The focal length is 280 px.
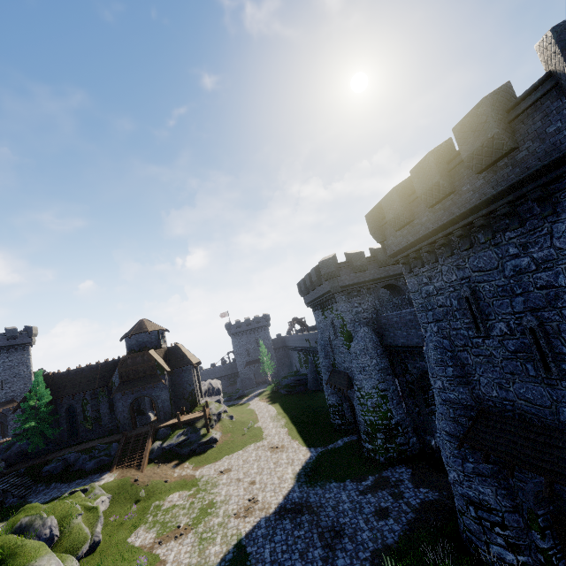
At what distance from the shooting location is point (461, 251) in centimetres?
1168

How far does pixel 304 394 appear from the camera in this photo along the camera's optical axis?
4947 cm

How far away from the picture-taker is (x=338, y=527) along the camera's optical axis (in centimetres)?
1638

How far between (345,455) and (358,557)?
35.8 ft

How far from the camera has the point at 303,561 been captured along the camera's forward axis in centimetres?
1450

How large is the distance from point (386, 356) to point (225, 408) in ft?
87.3

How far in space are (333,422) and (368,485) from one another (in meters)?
11.8

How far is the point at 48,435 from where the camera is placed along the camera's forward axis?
33.3 metres

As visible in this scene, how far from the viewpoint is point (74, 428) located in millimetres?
36594

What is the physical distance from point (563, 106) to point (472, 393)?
10914mm

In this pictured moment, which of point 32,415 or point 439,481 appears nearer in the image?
point 439,481

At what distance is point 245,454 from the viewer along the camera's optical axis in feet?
96.3

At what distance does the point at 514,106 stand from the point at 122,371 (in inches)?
1648

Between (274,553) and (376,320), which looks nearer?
(274,553)

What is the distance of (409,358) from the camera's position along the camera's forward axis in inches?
888

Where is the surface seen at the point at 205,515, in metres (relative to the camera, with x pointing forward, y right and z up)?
(20.22, -5.53, -16.59)

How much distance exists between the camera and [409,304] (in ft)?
86.2

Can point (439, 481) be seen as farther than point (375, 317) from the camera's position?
No

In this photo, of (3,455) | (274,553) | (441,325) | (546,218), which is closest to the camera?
(546,218)

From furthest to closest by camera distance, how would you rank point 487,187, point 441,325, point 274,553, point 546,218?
point 274,553, point 441,325, point 487,187, point 546,218

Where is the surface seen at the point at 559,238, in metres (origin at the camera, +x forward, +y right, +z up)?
(8.24, 8.05, 1.30)

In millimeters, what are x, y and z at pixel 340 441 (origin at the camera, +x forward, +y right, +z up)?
(27516, 5632, -15435)

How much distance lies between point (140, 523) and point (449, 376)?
2457cm
